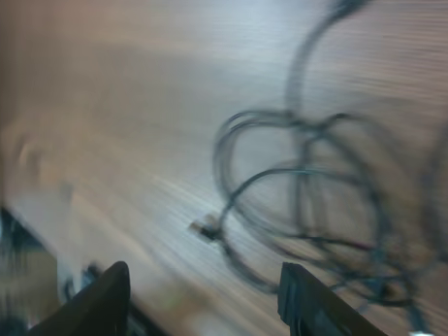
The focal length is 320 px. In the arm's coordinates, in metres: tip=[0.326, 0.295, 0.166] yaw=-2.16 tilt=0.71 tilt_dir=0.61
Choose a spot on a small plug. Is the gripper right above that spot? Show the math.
Small plug: at (205, 227)
Where the gripper would land: (360, 175)
Error right in the image ≈ -0.151 m
Error up in the image ≈ -0.082 m
Image right, in the arm's axes = (cos(yaw), sin(yaw)) = (cos(-2.16), sin(-2.16)) = (-0.556, -0.831)
Image up, in the arm's axes = (-sin(yaw), cos(yaw)) = (0.831, -0.556)
Move = error right × image right + error up × image up = -0.151 × (-0.556, -0.831) + (-0.082) × (0.831, -0.556) = (0.016, 0.171) m
New position = tip + move = (0.326, 0.295) + (0.016, 0.171) = (0.342, 0.466) m
Length of the move = √(0.016² + 0.171²) = 0.172 m
Lined up (within 0.02 m)? 0.172 ≥ 0.02, so no
